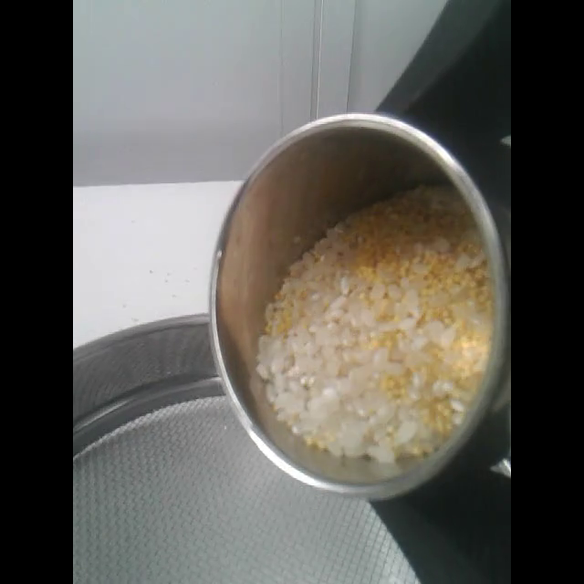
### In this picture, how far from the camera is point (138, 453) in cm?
Approximately 20.9cm.

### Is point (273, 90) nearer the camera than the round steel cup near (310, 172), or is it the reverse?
The round steel cup near (310, 172).

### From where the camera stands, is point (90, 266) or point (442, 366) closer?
Point (442, 366).

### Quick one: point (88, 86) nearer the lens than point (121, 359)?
No.

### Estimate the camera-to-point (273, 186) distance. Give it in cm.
Approximately 10.3cm.

